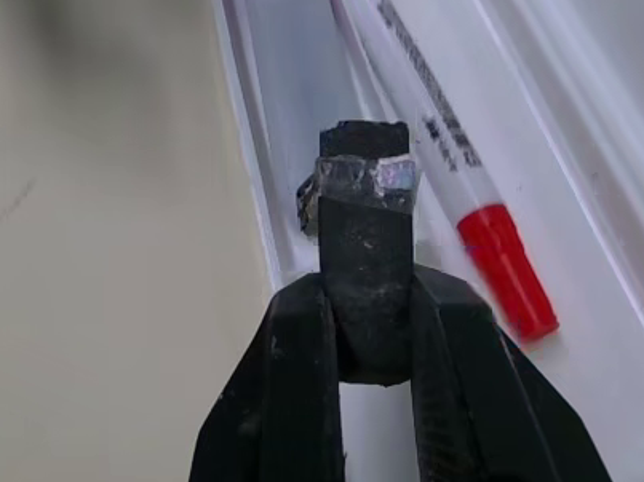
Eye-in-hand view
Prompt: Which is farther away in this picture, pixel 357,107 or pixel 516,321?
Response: Pixel 357,107.

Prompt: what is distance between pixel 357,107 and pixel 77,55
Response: Approximately 0.097 metres.

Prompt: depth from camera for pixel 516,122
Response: Approximately 0.183 metres.

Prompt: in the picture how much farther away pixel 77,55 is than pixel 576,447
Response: Approximately 0.138 metres.

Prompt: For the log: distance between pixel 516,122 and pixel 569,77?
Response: Approximately 0.022 metres.

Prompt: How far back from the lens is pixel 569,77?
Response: Approximately 0.185 metres.

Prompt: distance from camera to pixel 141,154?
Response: Approximately 0.184 metres.

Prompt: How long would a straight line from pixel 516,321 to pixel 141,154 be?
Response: Approximately 0.114 metres.

